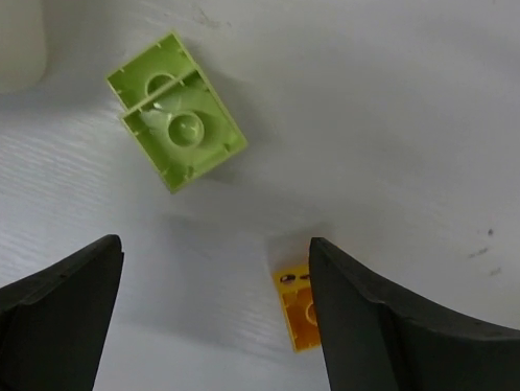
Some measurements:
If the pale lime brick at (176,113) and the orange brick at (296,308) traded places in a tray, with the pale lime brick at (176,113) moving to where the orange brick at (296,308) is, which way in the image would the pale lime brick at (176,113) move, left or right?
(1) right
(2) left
(1)
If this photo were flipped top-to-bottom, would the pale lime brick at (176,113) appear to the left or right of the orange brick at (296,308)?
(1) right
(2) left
(2)
